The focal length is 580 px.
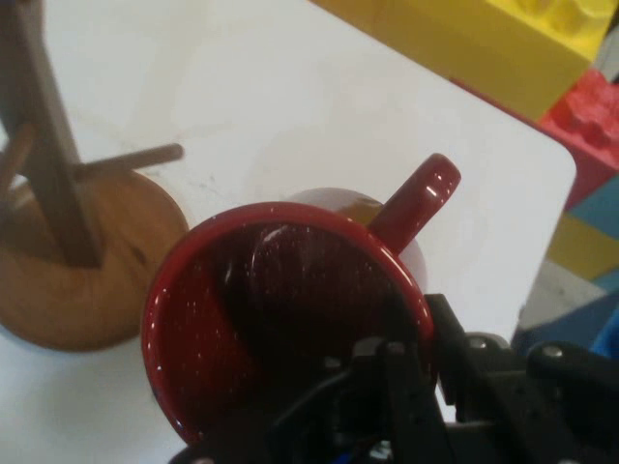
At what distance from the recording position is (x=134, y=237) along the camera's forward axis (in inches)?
17.42

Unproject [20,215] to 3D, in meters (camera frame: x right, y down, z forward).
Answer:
(-0.209, -0.012, 0.426)

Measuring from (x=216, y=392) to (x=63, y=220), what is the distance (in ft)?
0.641

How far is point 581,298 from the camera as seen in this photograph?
1285 millimetres

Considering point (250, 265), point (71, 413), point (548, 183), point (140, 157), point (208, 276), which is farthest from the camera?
point (548, 183)

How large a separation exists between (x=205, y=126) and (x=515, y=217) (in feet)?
0.942

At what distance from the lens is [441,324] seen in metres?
0.159

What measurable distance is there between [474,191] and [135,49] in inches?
12.95

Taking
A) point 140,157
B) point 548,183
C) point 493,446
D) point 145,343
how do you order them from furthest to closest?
point 548,183 > point 140,157 > point 145,343 > point 493,446

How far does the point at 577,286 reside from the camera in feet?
4.243

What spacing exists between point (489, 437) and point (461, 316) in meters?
0.386

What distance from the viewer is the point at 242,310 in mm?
228

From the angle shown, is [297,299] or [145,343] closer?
[145,343]

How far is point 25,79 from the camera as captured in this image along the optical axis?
0.235 m

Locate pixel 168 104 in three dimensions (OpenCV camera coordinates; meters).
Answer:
(-0.123, -0.110, 0.509)

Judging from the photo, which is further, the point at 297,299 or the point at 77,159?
the point at 77,159

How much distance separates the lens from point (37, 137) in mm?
268

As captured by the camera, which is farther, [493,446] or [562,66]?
[562,66]

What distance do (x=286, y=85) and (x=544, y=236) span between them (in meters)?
0.270

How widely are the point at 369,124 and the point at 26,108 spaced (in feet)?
1.120

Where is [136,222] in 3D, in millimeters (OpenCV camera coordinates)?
(-132, -6, 446)

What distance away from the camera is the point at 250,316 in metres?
0.230

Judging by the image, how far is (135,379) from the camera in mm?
417
